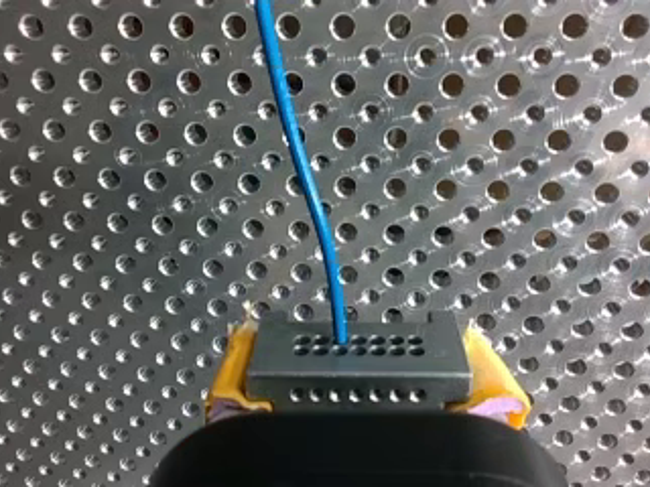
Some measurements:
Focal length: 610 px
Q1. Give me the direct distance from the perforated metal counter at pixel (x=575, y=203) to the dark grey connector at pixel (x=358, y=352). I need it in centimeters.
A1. Close to 15.5cm.

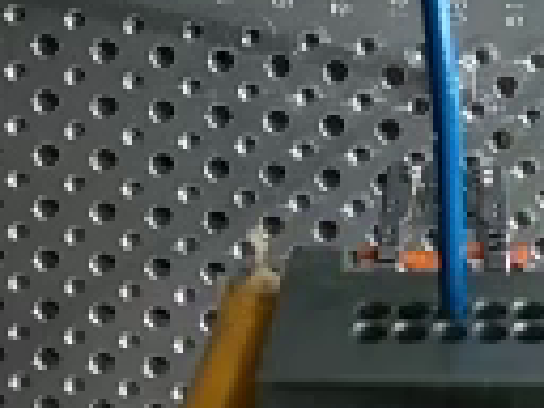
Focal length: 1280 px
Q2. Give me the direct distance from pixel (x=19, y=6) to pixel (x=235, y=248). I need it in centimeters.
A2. Close to 11.3cm.

